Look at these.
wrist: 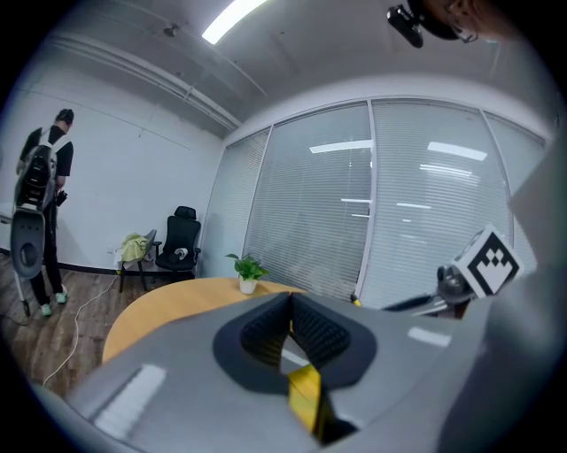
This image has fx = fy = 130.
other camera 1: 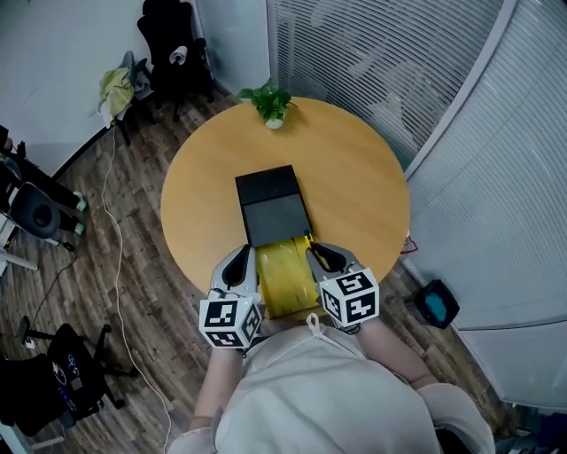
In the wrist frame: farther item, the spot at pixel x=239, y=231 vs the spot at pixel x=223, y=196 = spot at pixel x=223, y=196
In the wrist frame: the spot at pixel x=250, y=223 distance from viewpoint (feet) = 4
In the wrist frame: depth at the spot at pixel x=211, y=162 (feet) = 7
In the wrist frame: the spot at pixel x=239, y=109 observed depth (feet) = 7
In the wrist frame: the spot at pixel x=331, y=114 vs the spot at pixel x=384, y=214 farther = spot at pixel x=331, y=114
